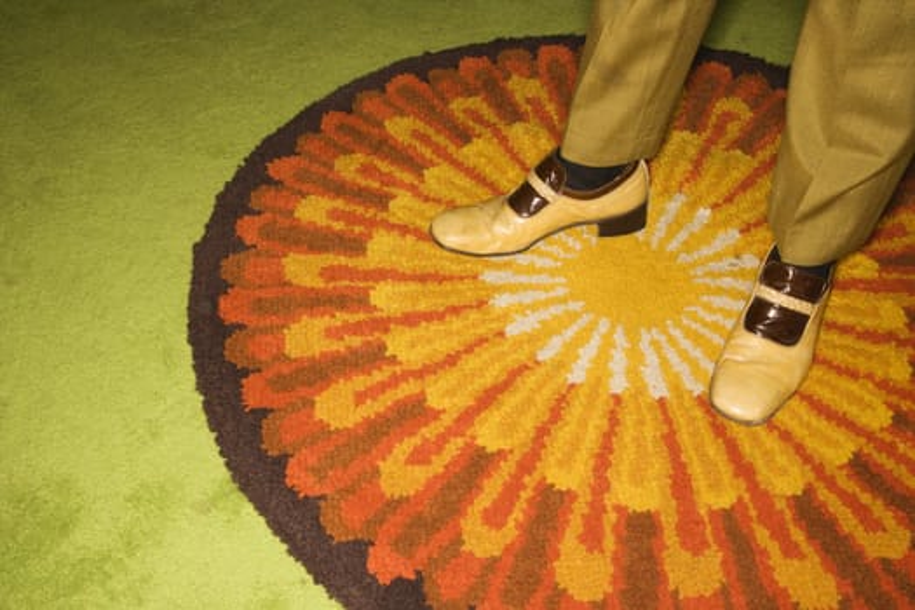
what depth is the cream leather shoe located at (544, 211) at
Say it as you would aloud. forty-four inches
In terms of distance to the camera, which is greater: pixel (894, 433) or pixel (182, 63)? pixel (182, 63)
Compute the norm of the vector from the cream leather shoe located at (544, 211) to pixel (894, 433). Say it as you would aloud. nineteen inches
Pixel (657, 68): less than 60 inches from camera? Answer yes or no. yes
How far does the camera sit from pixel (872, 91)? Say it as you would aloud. thirty-three inches
